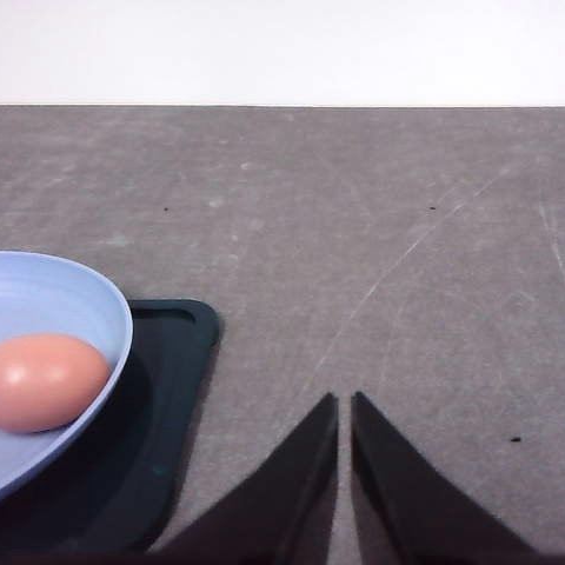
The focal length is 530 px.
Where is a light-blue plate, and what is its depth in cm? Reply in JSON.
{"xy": [11, 293], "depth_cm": 32.2}
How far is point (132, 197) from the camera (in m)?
0.47
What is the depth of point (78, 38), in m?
0.64
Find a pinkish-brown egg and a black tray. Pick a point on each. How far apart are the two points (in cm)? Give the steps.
Pinkish-brown egg: at (32, 383), depth: about 23.2 cm
Black tray: at (102, 499), depth: about 22.5 cm
Difference across the image: about 5.8 cm
Depth difference = 23.2 - 22.5 = 0.7 cm
Distance = sqrt(difference across the image^2 + depth difference^2) = sqrt(5.8^2 + 0.7^2) = 5.8 cm
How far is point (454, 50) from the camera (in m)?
0.65
